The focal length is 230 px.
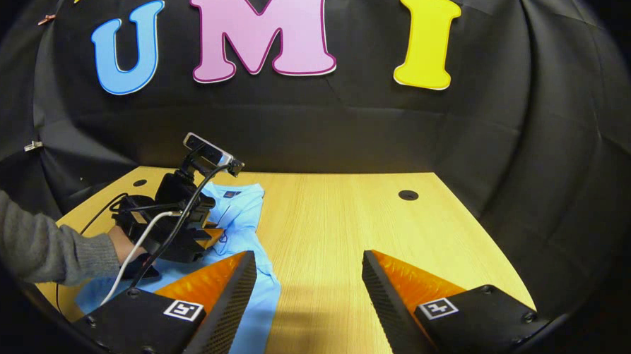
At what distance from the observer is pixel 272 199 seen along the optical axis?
1.778 feet

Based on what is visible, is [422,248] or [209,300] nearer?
[209,300]

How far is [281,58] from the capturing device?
453 mm

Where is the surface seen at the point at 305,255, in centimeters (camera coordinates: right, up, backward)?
(-1.5, -15.1, -36.0)

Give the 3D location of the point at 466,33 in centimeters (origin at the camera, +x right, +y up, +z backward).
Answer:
(42.1, 42.1, -38.6)

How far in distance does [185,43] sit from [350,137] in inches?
20.55

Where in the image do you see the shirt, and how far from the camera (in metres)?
(241, 212), 0.475 metres

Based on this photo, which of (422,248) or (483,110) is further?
(483,110)

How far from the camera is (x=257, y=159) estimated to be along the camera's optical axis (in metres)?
0.644

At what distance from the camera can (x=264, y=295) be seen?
27.7cm

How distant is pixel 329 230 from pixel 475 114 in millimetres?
570

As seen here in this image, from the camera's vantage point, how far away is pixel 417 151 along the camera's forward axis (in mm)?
625

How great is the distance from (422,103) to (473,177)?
16.06 inches

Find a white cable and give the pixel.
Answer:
(124, 268)

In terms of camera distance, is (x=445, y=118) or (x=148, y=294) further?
(x=445, y=118)

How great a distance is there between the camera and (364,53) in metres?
0.450

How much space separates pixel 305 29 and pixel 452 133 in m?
0.524

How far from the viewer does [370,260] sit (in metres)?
0.133

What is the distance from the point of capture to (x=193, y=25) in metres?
0.366
